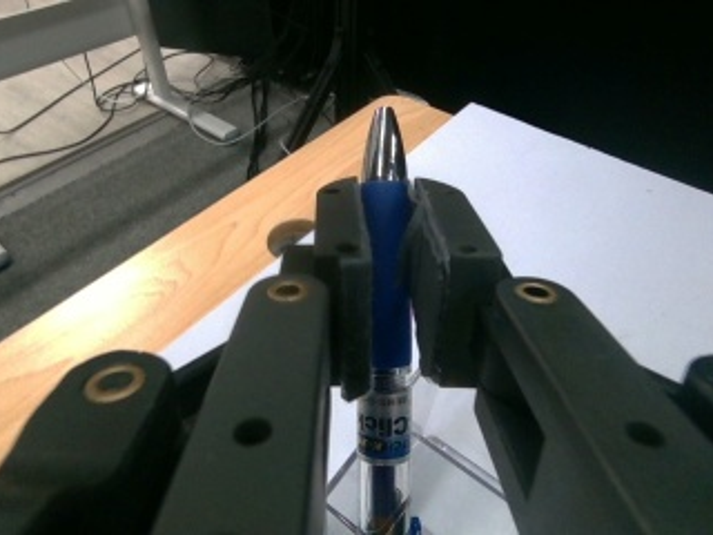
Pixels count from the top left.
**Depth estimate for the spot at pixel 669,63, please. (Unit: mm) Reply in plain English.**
The camera sees the spot at pixel 669,63 at a depth of 823 mm.

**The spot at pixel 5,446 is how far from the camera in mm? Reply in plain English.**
From the viewpoint of this photo, the spot at pixel 5,446 is 260 mm away.

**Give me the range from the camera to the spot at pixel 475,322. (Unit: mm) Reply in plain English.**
Measured from the camera, the spot at pixel 475,322 is 87 mm away.

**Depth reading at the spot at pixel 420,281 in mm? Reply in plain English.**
The distance from the camera to the spot at pixel 420,281 is 99 mm.

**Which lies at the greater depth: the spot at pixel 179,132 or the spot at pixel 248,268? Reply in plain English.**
Of the two, the spot at pixel 179,132 and the spot at pixel 248,268, the farther is the spot at pixel 179,132.

